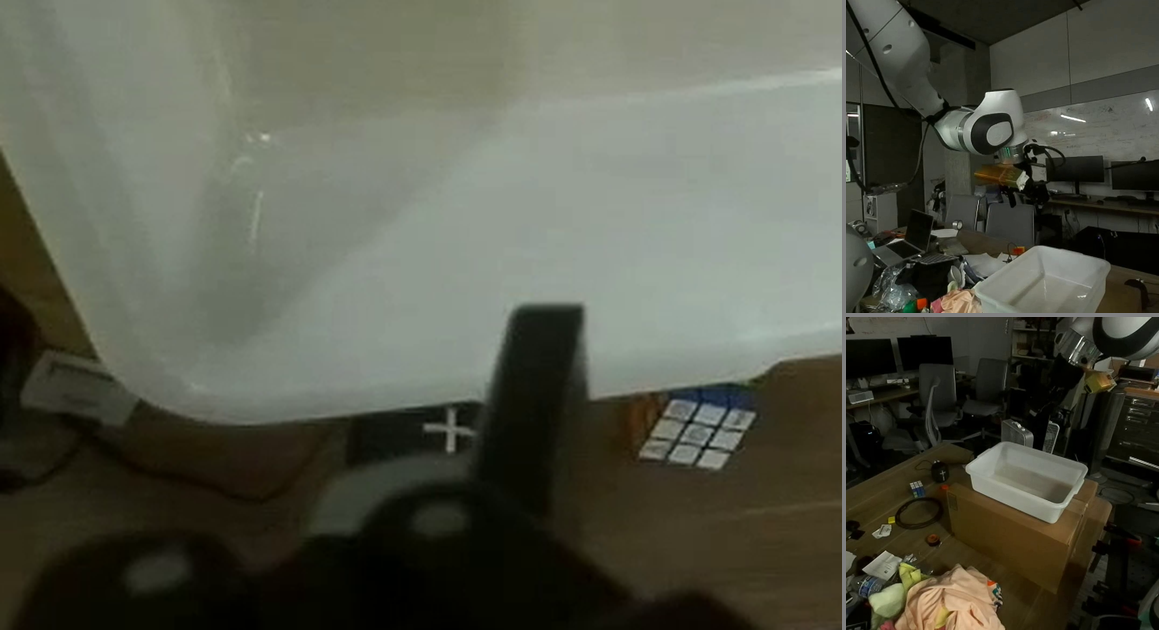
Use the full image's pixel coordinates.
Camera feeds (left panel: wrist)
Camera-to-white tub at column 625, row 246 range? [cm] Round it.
46 centimeters or so.
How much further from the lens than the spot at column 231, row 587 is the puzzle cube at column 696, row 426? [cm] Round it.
The gap is 84 centimeters.
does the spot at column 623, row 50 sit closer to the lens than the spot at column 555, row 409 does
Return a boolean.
false
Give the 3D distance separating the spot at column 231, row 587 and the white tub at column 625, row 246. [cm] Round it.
roughly 35 centimeters
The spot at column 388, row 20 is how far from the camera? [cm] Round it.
Around 47 centimeters.
